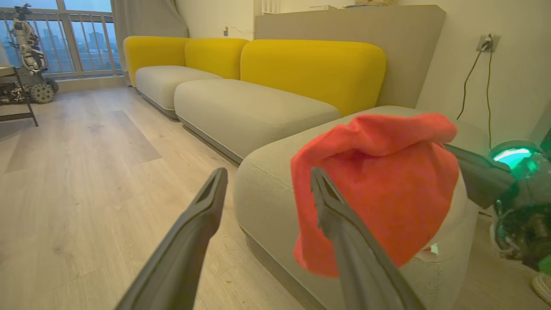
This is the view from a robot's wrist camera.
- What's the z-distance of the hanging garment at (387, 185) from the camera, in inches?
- 5.1 in
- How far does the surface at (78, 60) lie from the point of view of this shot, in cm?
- 277.2 cm
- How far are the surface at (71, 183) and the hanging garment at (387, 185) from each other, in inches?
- 53.2 in
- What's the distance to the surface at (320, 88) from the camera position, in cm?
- 130.8 cm
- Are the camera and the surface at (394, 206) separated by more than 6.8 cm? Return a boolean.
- true
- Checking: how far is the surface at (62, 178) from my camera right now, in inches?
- 39.7 in
